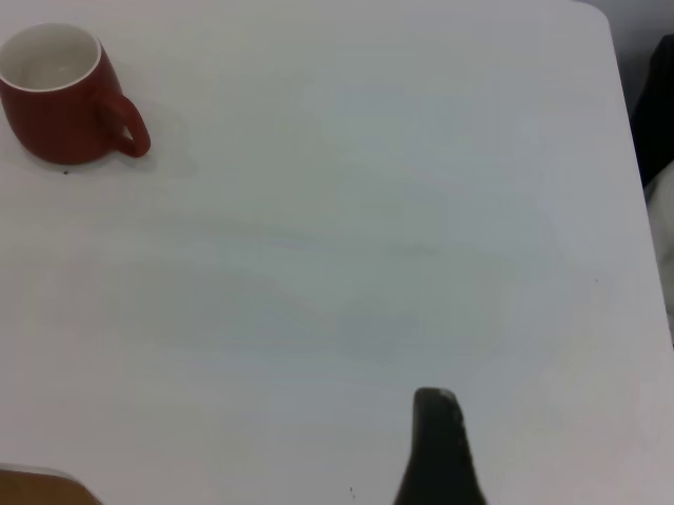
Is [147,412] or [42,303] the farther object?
[42,303]

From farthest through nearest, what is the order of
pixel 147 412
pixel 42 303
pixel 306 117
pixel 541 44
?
pixel 541 44
pixel 306 117
pixel 42 303
pixel 147 412

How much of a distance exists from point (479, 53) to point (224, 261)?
1.138ft

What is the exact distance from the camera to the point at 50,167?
554 mm

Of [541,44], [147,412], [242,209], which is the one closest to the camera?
[147,412]

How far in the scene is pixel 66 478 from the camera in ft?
1.414

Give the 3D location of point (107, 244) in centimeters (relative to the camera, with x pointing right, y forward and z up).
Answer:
(-18.0, 52.0, 1.1)

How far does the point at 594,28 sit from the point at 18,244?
0.603 m

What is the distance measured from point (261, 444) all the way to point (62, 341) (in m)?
0.167

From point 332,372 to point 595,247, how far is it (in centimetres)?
25.4

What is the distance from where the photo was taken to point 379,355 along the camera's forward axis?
489mm

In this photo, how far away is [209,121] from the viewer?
1.936 ft

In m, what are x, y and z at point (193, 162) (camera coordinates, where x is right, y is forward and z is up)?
(-0.122, 0.566, 0.084)

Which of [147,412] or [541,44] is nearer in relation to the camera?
[147,412]

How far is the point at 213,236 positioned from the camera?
20.91 inches

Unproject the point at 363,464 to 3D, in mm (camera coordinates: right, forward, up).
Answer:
(23, 448, -144)

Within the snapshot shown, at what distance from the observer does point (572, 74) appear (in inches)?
25.63

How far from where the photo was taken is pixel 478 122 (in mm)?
611

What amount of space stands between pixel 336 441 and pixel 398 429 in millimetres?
46

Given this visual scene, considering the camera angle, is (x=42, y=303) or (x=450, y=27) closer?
(x=42, y=303)

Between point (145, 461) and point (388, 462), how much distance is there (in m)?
0.166

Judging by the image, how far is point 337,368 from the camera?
1.579 ft

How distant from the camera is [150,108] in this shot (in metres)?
0.593
